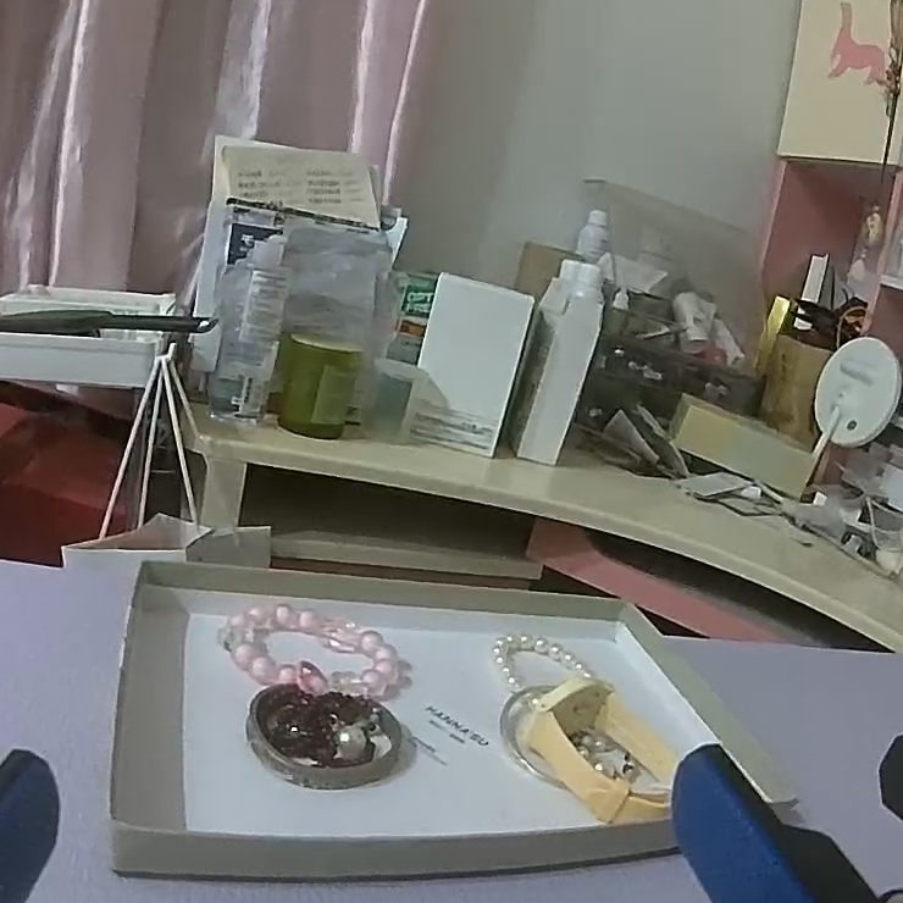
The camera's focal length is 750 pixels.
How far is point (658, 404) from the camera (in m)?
1.037
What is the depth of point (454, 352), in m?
0.794
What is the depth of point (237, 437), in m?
0.701
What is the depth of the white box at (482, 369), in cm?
82.5
